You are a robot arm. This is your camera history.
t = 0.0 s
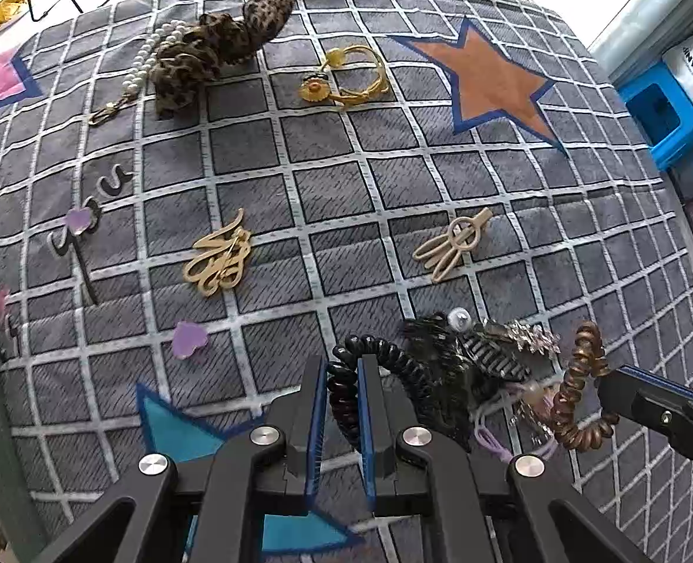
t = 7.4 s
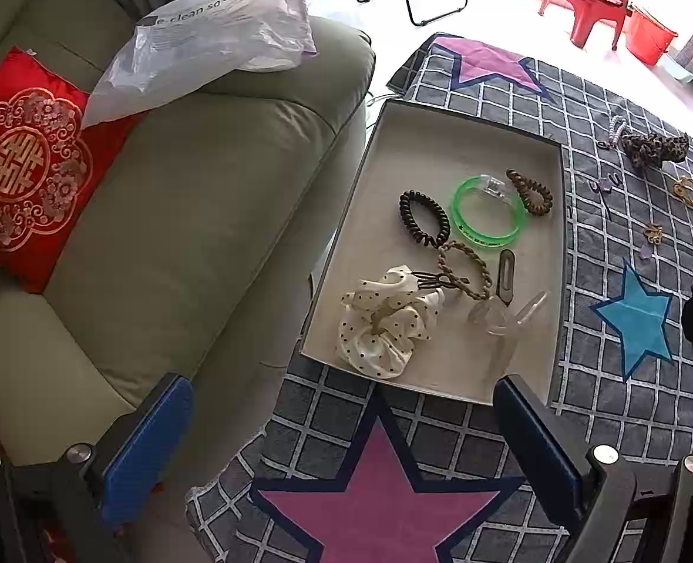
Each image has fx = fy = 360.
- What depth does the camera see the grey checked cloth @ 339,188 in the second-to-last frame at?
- The range from the camera to the grey checked cloth @ 339,188 in the second-to-last frame is 195 millimeters.
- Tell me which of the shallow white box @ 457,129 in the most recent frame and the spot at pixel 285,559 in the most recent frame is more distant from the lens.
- Comparing how far the shallow white box @ 457,129 in the most recent frame and the spot at pixel 285,559 in the most recent frame are from the camera, the farther is the shallow white box @ 457,129 in the most recent frame.
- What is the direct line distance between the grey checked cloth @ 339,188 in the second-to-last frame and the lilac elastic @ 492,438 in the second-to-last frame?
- The segment joining the grey checked cloth @ 339,188 in the second-to-last frame and the lilac elastic @ 492,438 in the second-to-last frame has a length of 163 millimeters.
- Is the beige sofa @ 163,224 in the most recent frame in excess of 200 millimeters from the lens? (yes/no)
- yes
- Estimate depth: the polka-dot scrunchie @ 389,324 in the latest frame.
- The depth of the polka-dot scrunchie @ 389,324 in the latest frame is 287 millimeters.
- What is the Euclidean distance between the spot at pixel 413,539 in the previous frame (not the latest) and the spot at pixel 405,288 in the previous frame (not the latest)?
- The straight-line distance between the spot at pixel 413,539 in the previous frame (not the latest) and the spot at pixel 405,288 in the previous frame (not the latest) is 139 millimeters.
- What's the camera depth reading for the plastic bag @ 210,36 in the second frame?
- The distance between the lens and the plastic bag @ 210,36 in the second frame is 508 millimeters.
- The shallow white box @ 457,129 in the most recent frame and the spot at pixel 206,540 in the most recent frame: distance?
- The distance separating the shallow white box @ 457,129 in the most recent frame and the spot at pixel 206,540 in the most recent frame is roughly 512 millimeters.
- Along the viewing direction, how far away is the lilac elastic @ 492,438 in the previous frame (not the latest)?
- The distance between the lens and the lilac elastic @ 492,438 in the previous frame (not the latest) is 175 millimeters.
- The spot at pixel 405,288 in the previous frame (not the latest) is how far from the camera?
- The spot at pixel 405,288 in the previous frame (not the latest) is at a depth of 189 millimeters.
